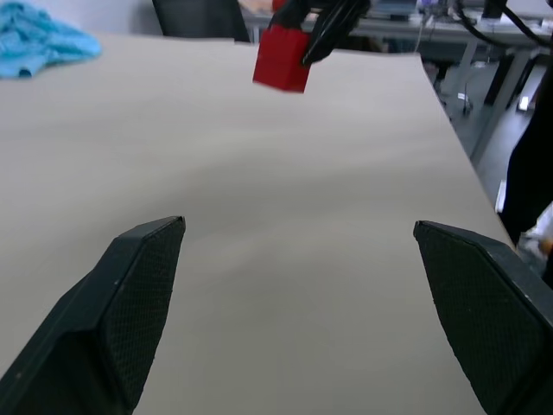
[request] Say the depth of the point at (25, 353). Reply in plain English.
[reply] From the lens, the point at (25, 353) is about 54 millimetres away.
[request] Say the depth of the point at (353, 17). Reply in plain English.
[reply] From the lens, the point at (353, 17) is about 230 millimetres away.
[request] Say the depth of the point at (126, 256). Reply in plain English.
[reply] From the lens, the point at (126, 256) is about 70 millimetres away.
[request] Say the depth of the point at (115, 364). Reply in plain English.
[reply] From the lens, the point at (115, 364) is about 60 millimetres away.
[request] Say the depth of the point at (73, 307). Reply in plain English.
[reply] From the lens, the point at (73, 307) is about 59 millimetres away.
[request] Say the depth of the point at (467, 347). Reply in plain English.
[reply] From the lens, the point at (467, 347) is about 74 millimetres away.
